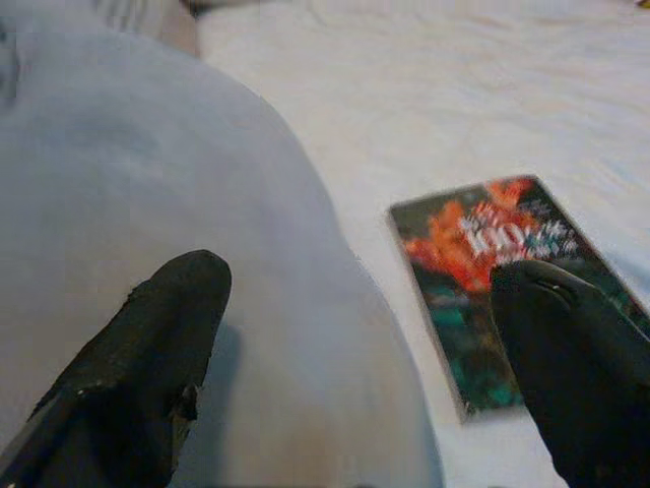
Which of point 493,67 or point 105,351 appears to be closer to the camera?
point 105,351

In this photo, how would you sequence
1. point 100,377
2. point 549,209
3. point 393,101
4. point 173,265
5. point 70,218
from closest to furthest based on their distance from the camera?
point 100,377
point 173,265
point 70,218
point 549,209
point 393,101

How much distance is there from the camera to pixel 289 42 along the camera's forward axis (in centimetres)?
78.4

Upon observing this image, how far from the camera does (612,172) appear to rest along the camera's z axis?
0.43 metres

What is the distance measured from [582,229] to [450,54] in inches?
16.16

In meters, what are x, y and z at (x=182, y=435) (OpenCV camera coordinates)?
(-0.026, 0.035, 0.074)

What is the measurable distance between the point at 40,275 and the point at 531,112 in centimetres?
55.9

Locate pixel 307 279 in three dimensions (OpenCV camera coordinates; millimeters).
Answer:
(-8, 14, 165)

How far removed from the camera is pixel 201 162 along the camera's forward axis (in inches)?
6.94

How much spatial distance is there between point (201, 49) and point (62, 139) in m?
0.75

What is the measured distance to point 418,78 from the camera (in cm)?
61.6

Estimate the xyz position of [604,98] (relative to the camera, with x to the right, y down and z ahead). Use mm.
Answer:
(356, -187, 527)

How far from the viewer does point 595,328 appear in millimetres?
68

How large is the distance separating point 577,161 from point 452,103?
0.593 ft

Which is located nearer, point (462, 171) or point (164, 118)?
point (164, 118)

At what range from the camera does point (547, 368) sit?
0.256 ft

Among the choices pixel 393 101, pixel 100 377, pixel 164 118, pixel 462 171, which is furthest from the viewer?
pixel 393 101

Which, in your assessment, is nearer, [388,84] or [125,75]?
[125,75]

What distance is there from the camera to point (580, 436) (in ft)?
0.23

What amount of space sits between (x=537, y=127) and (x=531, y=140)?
3.2cm

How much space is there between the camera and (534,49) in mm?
647

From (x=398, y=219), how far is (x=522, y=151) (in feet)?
0.61

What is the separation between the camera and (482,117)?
52.3 cm
